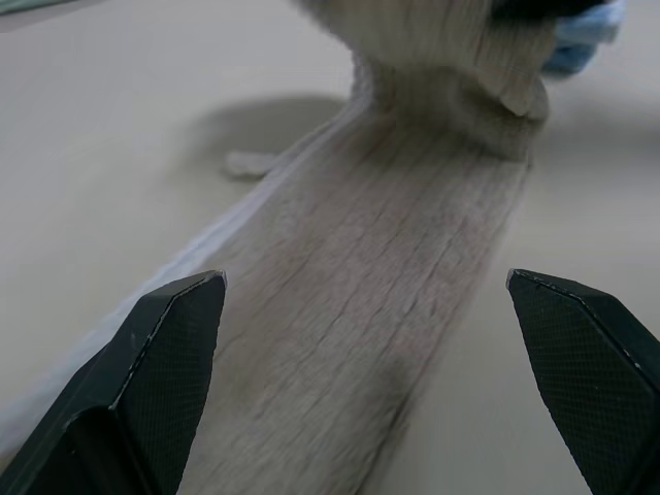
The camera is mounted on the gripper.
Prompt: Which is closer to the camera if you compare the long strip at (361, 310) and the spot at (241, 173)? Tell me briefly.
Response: The long strip at (361, 310) is closer.

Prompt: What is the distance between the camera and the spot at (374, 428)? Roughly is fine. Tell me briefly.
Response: 0.12 meters.

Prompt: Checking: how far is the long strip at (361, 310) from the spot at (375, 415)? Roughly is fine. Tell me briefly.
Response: About 0.04 meters apart.

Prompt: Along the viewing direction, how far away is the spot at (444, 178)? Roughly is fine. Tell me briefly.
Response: 0.20 meters from the camera.

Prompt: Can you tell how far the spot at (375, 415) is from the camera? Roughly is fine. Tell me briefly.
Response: About 0.12 meters.

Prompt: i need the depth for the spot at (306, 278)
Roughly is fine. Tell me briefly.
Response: Close to 0.15 meters.

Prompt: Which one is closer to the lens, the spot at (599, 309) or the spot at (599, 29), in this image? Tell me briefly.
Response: The spot at (599, 309) is nearer the lens.

